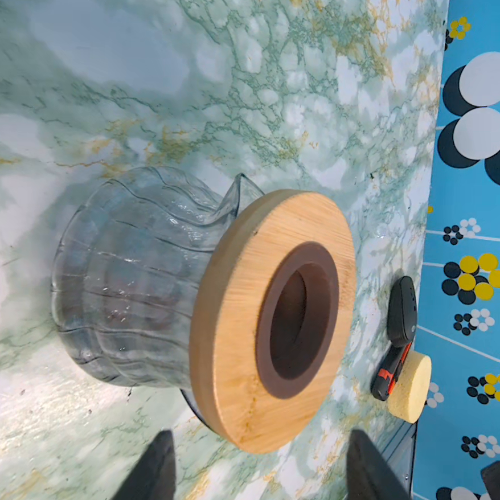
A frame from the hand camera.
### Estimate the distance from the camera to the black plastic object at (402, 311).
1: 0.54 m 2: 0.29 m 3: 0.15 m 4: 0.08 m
1

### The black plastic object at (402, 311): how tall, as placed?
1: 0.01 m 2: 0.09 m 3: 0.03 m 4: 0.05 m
3

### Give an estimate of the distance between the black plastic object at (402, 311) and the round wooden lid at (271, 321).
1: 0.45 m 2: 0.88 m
1

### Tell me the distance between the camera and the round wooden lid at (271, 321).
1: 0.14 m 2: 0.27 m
1

